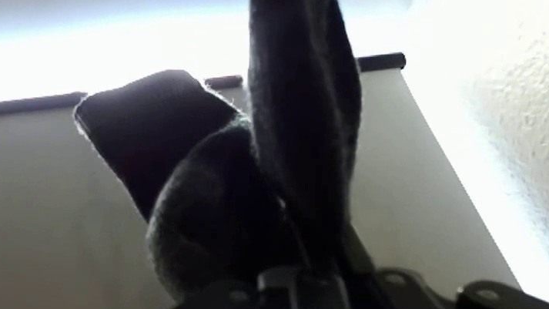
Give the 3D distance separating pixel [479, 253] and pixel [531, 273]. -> Approx. 5.1 centimeters.
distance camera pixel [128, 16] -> Approx. 51.0 centimeters.
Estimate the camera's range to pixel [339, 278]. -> Approx. 13.4 centimeters.
